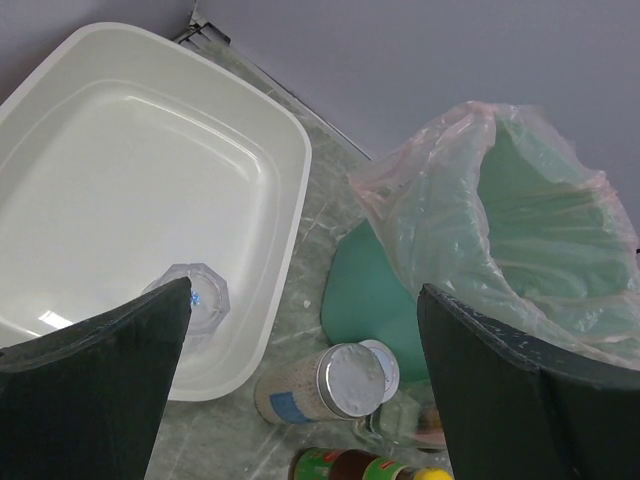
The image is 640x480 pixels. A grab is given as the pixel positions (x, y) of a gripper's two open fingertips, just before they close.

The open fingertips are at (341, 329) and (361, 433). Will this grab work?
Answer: Yes

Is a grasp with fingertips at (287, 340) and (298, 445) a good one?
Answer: No

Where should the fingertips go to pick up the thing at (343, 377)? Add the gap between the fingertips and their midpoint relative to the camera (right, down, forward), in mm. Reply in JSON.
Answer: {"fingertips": [[328, 336], [344, 433]], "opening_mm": 79, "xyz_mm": [15, 119, 330]}

